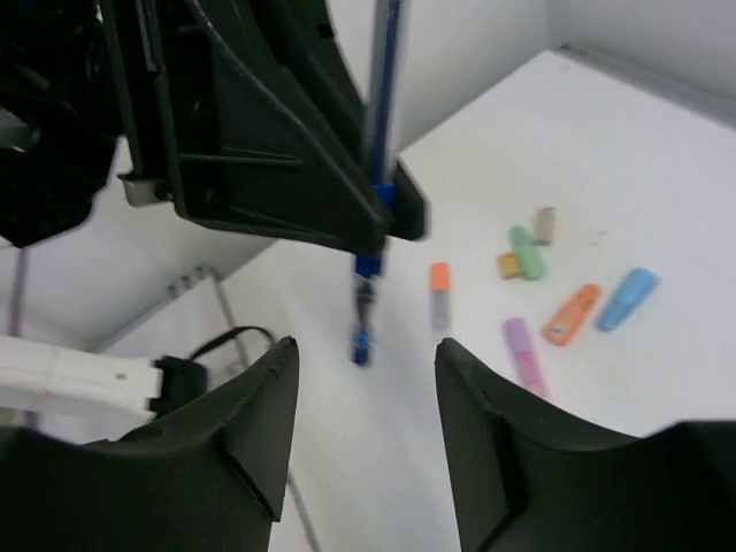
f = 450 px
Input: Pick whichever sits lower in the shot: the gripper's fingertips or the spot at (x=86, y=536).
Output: The spot at (x=86, y=536).
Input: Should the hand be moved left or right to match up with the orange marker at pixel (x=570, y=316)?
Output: Right.
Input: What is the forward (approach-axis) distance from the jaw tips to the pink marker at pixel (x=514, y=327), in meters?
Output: 0.221 m.
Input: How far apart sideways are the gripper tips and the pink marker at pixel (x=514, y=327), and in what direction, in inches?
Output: Right 6.5 in.
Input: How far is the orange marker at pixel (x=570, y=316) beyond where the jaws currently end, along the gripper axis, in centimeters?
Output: 21.6 cm.
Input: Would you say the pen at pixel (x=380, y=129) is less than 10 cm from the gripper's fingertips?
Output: Yes.
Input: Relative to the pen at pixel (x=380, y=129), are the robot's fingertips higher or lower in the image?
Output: Lower.
